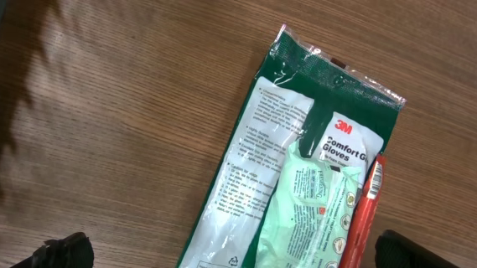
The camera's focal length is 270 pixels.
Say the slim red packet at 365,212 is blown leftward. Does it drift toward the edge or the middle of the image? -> the middle
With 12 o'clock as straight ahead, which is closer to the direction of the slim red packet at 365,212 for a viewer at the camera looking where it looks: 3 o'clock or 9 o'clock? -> 3 o'clock
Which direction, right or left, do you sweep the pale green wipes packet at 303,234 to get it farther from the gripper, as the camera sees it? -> right
